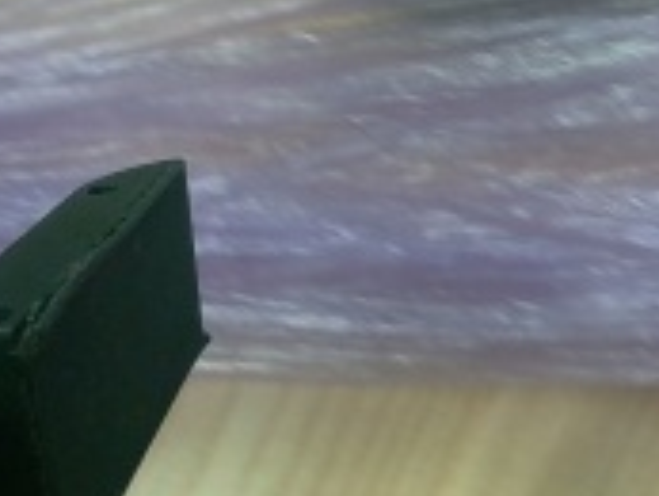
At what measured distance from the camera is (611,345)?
16.2cm

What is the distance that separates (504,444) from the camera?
15.6 centimetres

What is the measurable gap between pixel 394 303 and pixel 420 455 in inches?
1.26

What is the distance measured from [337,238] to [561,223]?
4.8 centimetres

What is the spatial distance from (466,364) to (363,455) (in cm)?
2.7

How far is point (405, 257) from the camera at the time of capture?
175 millimetres

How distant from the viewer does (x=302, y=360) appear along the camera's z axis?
170 mm

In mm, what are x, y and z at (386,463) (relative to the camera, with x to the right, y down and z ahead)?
(11, 40, 157)

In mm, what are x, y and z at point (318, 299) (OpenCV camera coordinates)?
(-2, 11, 176)

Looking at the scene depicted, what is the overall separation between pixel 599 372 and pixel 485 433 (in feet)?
0.086

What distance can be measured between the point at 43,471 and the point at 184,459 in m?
0.092

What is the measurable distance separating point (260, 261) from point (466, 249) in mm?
44

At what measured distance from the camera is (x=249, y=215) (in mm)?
182

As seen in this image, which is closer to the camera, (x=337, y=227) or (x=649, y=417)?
(x=649, y=417)

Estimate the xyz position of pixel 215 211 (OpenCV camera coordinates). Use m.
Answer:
(-0.024, -0.008, 0.184)

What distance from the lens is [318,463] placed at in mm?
159

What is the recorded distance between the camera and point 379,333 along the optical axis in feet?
0.561

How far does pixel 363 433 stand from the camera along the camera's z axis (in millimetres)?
161

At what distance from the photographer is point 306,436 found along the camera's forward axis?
16.2 cm
